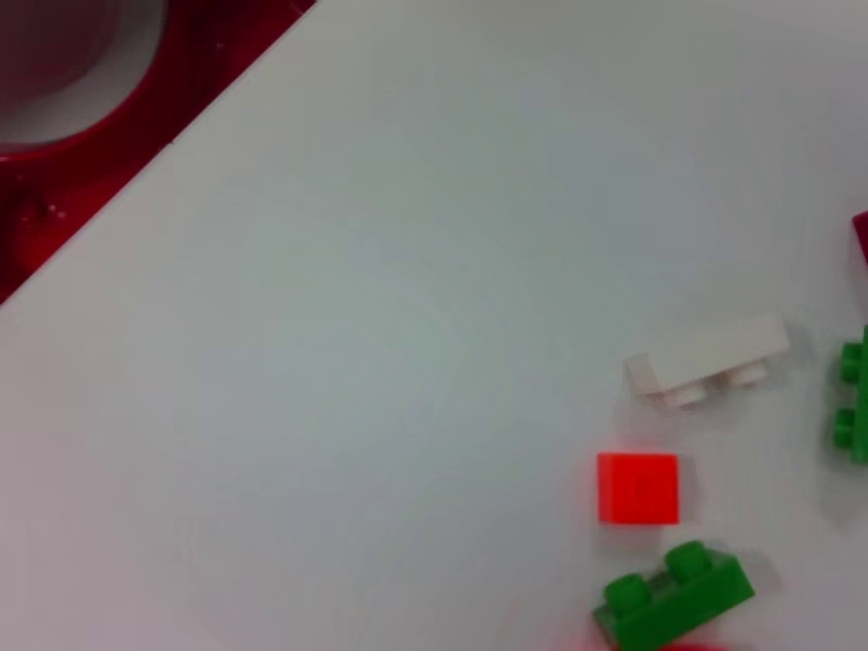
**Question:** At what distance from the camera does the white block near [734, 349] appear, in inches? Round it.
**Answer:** It's about 7 inches away.

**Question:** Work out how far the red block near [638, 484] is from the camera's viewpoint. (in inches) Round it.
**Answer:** It's about 7 inches away.

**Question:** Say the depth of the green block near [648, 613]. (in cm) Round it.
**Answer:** 18 centimeters from the camera.

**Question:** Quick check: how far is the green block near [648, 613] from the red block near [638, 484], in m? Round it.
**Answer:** Straight line: 0.03 meters.

